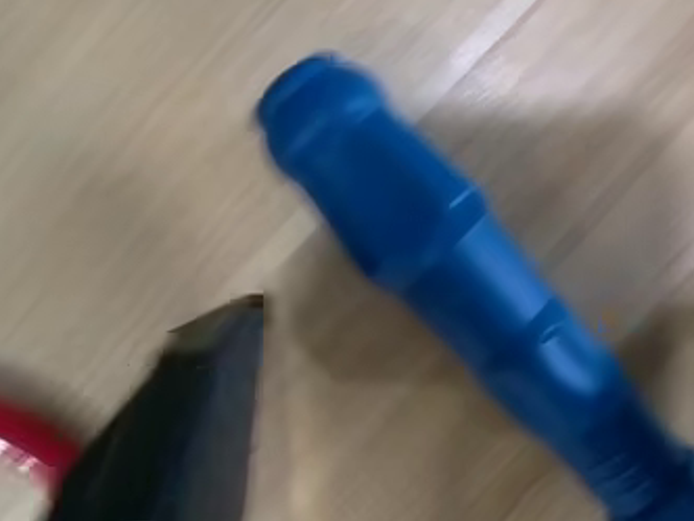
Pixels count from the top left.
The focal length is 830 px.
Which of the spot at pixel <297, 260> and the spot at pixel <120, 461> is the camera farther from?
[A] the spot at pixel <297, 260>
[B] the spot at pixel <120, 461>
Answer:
[A]
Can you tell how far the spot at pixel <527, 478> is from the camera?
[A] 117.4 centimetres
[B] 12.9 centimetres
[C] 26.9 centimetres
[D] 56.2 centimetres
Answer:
[B]
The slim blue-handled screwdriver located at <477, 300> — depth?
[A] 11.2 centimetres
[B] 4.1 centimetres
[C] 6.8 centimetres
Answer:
[A]
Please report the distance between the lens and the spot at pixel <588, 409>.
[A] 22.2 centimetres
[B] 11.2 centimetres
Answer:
[B]
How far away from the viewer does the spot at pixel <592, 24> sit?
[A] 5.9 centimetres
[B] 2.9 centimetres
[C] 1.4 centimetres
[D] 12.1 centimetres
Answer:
[D]
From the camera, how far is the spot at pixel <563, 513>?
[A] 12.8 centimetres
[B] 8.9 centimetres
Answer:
[A]
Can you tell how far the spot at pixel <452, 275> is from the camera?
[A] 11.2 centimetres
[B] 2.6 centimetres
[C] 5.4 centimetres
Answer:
[A]
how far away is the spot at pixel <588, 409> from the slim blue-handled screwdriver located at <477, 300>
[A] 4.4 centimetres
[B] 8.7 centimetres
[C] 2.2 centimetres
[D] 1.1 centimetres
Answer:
[C]
